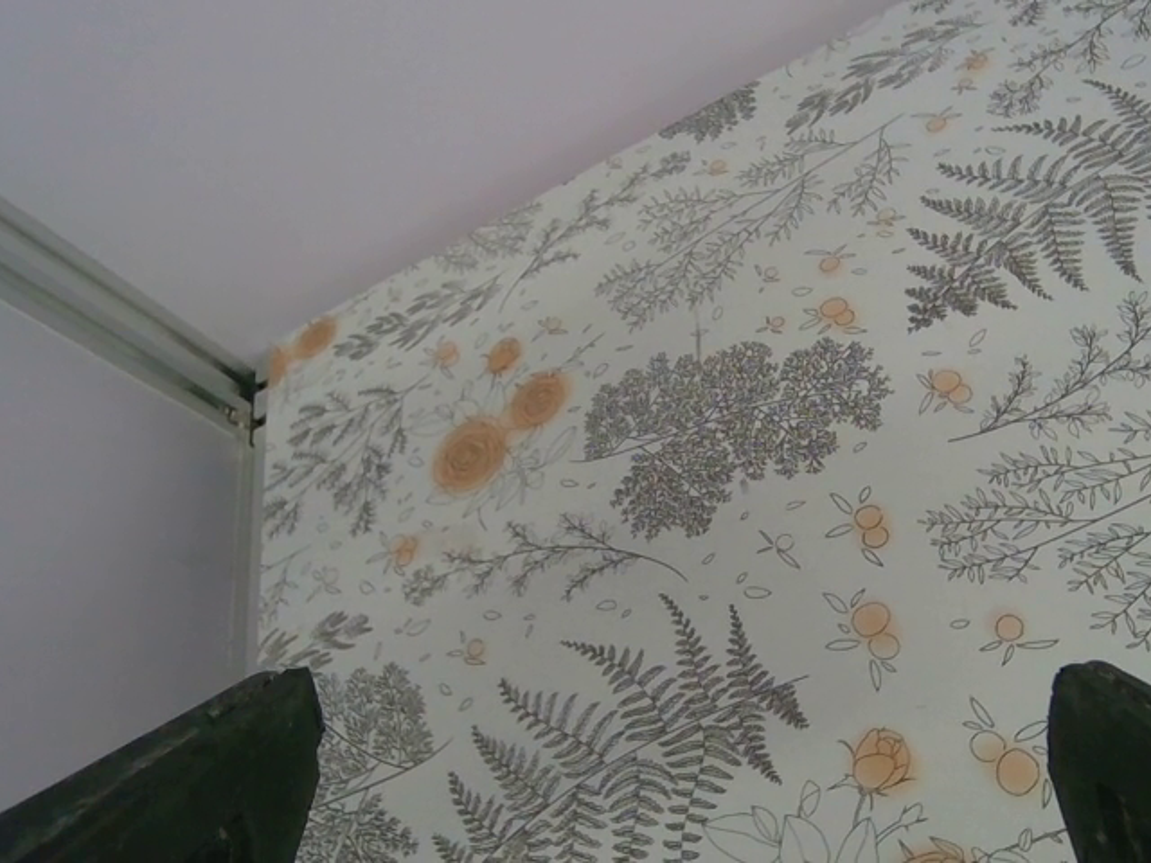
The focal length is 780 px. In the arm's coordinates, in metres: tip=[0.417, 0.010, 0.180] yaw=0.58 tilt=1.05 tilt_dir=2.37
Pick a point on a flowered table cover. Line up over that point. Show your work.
Flowered table cover: at (901, 405)
Where the gripper would land: (884, 836)
Gap right in the image ≈ 0.029 m
Gap up in the image ≈ 0.144 m
Image right, in the arm's axes = (cos(yaw), sin(yaw)) = (cos(0.58), sin(0.58)) = (0.836, 0.548)
Image up, in the arm's axes = (-sin(yaw), cos(yaw)) = (-0.548, 0.836)
Move = gap right × image right + gap up × image up = 0.029 × (0.836, 0.548) + 0.144 × (-0.548, 0.836) = (-0.055, 0.136) m
New position = tip + move = (0.417, 0.010) + (-0.055, 0.136) = (0.362, 0.146) m
Distance to move = √((-0.055)² + 0.136²) = 0.147 m
Lined up before the move (within 0.02 m)? 0.147 ≥ 0.02, so no
